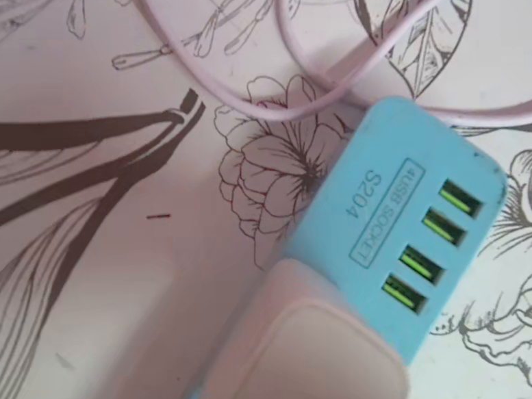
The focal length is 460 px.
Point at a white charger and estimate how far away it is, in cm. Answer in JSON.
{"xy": [306, 388], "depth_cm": 7.5}
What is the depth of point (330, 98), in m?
0.167
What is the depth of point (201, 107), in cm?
16.6
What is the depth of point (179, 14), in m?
0.168
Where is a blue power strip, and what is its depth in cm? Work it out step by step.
Pixel: (397, 220)
Opposite edges: (325, 180), (466, 268)
Size in pixels = √((466 − 325)² + (268 − 180)²) = 166 px
Physical size ≈ 4.9 cm
Distance from the camera = focal length × physical size ÷ size in pixels = 460 × 4.9 ÷ 166 = 13.6 cm
